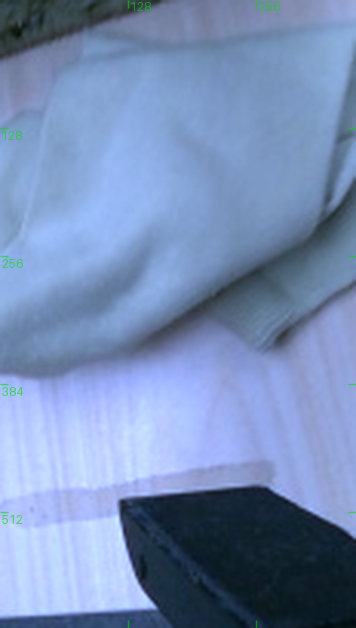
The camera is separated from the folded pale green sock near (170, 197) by 171 mm.
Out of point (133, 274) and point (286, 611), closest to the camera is point (286, 611).
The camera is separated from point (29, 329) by 177 mm.
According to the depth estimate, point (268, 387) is 188 mm from the camera.
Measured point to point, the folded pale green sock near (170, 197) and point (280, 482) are 83 mm apart.
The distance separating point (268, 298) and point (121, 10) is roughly 101 mm.
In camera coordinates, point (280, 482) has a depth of 186 mm.
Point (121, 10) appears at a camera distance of 201 mm.
